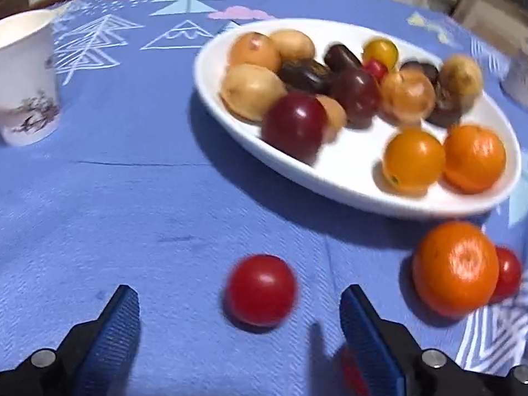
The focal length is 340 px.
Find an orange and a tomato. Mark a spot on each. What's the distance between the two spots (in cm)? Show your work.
Orange: at (454, 260), depth ≈ 12.7 cm
Tomato: at (260, 288), depth ≈ 12.3 cm
Difference across the image ≈ 8.7 cm
Depth difference = 12.7 - 12.3 = 0.4 cm
Distance = √(difference across the image² + depth difference²) = √(8.7² + 0.4²) = 8.7 cm
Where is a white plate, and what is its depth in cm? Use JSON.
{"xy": [343, 168], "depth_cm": 19.8}
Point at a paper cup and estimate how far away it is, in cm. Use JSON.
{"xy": [9, 58], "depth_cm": 15.6}
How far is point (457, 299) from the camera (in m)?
0.124
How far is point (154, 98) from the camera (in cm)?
25.0
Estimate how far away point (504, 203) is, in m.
0.201
